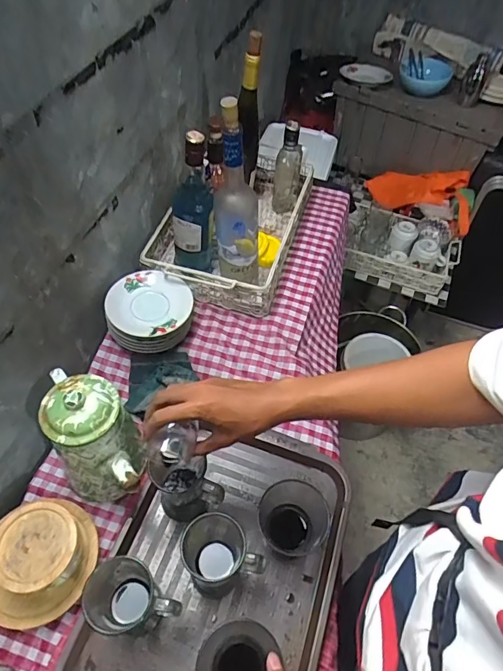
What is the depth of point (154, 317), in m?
0.773
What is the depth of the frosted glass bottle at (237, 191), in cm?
73.0
